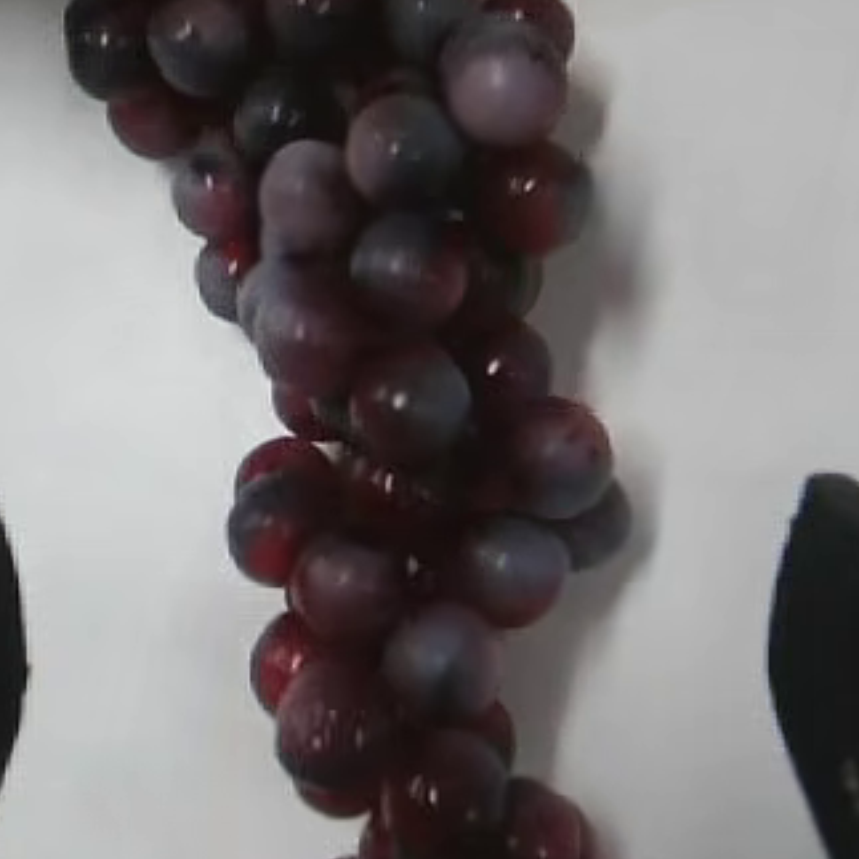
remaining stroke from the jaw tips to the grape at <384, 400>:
7.3 centimeters
